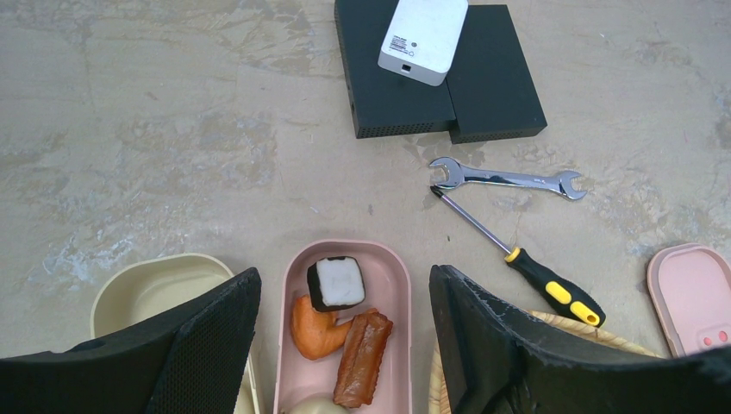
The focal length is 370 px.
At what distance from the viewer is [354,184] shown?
14.21 inches

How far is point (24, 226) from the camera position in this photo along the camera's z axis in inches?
12.05

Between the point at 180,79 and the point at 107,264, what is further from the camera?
the point at 180,79

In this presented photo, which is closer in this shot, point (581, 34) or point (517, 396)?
point (517, 396)

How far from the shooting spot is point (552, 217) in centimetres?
38.4

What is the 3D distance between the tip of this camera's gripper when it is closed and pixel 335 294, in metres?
0.150

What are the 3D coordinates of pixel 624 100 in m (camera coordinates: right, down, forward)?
(0.307, -0.133, 0.444)

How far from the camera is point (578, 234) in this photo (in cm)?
38.2

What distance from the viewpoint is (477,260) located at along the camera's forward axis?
1.174ft

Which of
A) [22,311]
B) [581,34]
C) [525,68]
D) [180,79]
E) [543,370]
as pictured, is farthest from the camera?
[581,34]

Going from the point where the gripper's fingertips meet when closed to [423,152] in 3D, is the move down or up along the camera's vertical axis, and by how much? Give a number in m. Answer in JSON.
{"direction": "up", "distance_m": 0.084}

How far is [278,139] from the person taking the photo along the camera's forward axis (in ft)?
1.188

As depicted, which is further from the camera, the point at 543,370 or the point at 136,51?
the point at 136,51

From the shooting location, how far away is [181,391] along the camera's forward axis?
8.4 centimetres

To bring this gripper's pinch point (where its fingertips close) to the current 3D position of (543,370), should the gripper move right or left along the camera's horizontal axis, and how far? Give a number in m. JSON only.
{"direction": "right", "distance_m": 0.039}

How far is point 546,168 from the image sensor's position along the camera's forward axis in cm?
40.0

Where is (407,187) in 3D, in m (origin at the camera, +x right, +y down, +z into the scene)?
(0.036, -0.022, 0.368)

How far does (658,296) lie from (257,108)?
1.445 ft

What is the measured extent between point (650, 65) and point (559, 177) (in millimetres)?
229

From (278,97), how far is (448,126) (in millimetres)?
176

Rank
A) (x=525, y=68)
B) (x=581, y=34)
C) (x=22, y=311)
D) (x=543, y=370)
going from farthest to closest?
(x=581, y=34) > (x=525, y=68) > (x=22, y=311) > (x=543, y=370)

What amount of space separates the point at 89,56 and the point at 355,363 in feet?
1.256

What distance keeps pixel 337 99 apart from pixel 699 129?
44.2cm

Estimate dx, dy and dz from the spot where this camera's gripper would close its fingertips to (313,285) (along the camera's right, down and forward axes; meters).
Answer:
(-0.038, 0.035, 0.147)

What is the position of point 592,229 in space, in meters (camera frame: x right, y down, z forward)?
(0.233, 0.021, 0.387)

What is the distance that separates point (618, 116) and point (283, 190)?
0.397 meters

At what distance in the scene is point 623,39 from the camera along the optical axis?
1.553 ft
